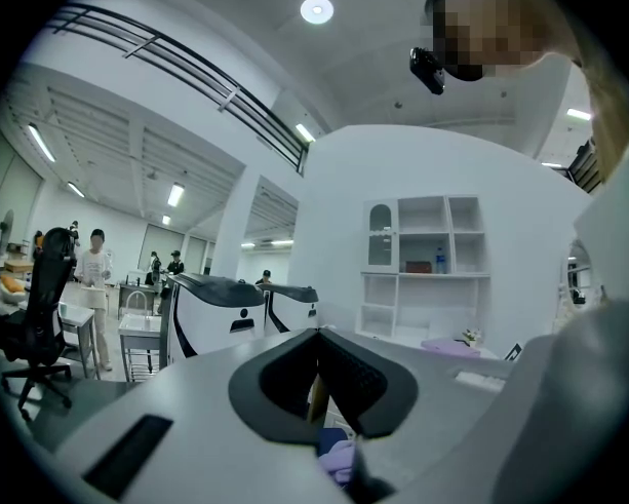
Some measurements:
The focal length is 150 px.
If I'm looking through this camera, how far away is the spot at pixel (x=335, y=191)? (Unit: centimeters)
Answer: 201.6
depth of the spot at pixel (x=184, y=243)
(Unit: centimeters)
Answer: 518.2
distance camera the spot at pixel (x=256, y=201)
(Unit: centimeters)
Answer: 295.7
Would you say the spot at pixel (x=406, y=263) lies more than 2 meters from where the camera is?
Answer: No.
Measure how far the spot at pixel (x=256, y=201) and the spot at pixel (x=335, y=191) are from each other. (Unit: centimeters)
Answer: 175.2
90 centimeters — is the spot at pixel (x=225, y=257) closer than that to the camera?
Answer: No.
